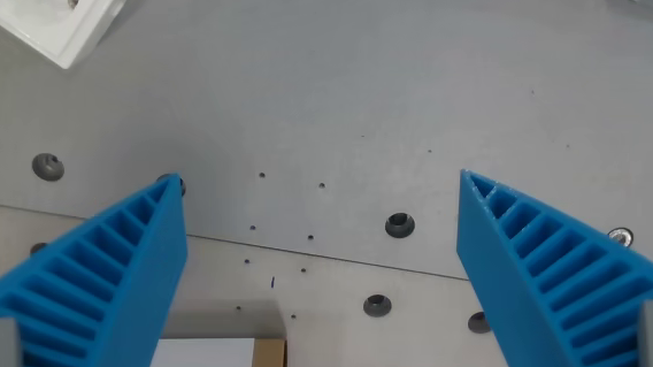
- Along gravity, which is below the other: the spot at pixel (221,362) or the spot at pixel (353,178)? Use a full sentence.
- Of the spot at pixel (221,362) and the spot at pixel (353,178), the spot at pixel (353,178) is lower.
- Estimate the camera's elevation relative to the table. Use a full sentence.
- The lens's height over the table is 37.2 cm.
